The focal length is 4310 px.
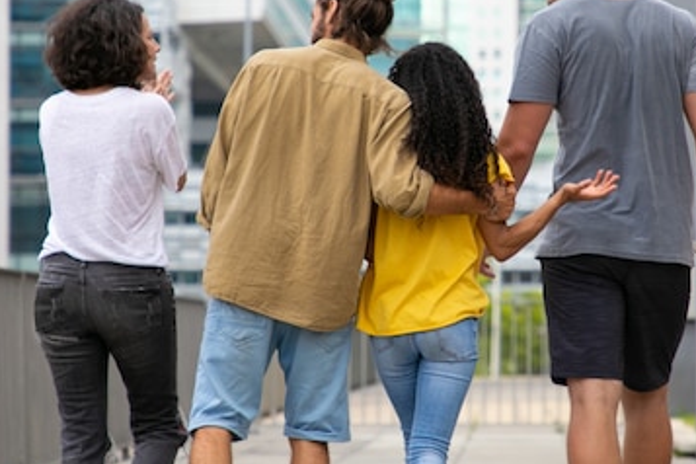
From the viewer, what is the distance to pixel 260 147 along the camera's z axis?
38.1ft

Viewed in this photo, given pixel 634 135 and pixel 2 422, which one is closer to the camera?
pixel 634 135

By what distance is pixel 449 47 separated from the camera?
11368mm

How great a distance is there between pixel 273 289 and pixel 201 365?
0.31m

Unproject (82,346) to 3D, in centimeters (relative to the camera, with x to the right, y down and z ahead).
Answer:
(-74, 32, 1213)

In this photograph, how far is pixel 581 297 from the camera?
11.9 meters

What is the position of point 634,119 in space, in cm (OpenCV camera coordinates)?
(80, -31, 1206)

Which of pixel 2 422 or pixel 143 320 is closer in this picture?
pixel 143 320

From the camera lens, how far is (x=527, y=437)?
36737 millimetres

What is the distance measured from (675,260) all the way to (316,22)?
1.20m

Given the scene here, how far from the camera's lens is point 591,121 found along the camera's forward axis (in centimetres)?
1207

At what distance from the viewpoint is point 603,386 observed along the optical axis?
38.8 ft

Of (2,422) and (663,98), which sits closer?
(663,98)

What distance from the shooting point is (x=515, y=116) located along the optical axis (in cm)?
1200

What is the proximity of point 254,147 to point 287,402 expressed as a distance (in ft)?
2.38

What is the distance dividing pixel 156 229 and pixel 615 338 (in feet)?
4.51

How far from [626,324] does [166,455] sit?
1.35m

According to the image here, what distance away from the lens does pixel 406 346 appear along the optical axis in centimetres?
1160

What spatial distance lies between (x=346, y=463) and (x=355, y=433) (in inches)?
414

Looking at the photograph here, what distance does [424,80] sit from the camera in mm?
11555

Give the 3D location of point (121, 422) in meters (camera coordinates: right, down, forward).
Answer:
(-1.54, 1.30, 29.44)
